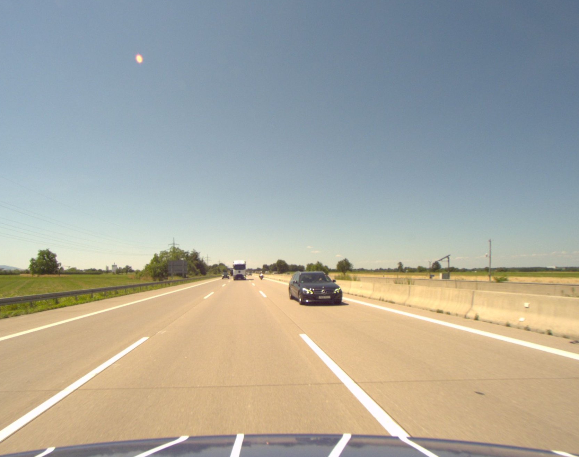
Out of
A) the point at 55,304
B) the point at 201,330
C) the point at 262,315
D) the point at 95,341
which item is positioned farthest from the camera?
the point at 55,304

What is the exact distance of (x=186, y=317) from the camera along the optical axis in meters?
11.0

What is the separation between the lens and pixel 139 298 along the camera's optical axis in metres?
19.9

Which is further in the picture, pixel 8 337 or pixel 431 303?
pixel 431 303

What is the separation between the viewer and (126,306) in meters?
15.2

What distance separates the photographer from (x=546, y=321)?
303 inches

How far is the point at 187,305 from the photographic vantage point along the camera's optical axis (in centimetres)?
1508

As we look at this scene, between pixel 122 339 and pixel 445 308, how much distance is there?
10034 millimetres

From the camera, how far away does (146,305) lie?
51.0 ft

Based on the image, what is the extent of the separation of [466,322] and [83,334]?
434 inches

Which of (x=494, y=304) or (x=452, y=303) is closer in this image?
(x=494, y=304)

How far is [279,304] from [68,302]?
542 inches

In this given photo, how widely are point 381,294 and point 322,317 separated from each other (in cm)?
600

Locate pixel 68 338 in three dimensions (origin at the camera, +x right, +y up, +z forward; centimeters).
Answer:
(-601, -291, 741)

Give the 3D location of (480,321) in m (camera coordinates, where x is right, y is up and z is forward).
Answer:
(5.18, -2.63, 9.40)

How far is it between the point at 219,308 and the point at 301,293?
16.3 ft

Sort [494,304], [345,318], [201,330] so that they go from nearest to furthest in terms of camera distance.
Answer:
[201,330] < [494,304] < [345,318]

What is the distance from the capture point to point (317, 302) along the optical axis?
15689 millimetres

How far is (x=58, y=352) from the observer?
5945 mm

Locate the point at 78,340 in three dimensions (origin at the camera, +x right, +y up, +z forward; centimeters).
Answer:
(-545, -284, 709)

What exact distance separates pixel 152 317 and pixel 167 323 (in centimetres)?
179

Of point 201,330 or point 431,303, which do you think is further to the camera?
point 431,303

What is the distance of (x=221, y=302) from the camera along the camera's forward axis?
645 inches
